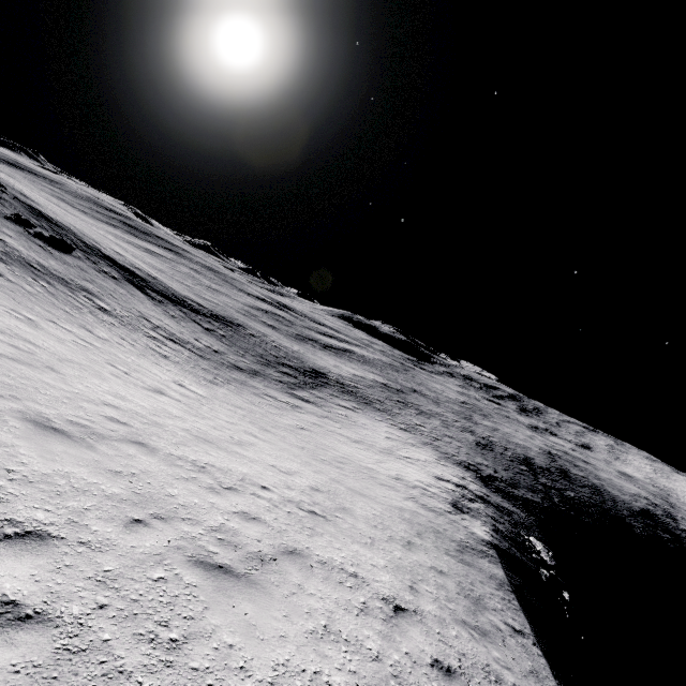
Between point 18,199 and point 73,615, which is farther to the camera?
point 18,199

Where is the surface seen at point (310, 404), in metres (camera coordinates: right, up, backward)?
(-2.81, -5.29, -29.44)

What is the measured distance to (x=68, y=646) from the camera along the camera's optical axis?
289cm

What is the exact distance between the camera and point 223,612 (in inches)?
163

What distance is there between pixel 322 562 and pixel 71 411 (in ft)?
20.2

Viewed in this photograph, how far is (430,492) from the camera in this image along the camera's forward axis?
62.0 feet

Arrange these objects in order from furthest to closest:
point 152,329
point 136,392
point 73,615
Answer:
1. point 152,329
2. point 136,392
3. point 73,615

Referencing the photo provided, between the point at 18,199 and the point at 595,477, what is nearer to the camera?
the point at 18,199

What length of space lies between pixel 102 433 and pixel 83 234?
40633mm

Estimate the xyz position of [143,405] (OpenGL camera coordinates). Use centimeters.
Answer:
(-611, -192, -1049)

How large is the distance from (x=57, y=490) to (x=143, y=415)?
5116 mm

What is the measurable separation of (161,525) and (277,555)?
2028 mm

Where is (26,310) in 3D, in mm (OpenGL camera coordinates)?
(-12726, 1314, -13781)

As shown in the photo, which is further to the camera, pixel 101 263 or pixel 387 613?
pixel 101 263

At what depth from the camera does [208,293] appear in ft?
192

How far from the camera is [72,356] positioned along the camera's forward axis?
11.5 m

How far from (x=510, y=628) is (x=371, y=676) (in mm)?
6400

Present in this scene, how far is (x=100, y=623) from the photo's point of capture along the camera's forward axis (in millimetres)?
3223

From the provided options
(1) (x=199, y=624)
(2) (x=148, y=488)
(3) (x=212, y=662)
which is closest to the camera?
(3) (x=212, y=662)

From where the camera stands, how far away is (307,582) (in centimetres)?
566

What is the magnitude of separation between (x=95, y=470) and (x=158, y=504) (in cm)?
119

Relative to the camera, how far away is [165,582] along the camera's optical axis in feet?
13.5

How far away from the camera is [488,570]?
12000 mm
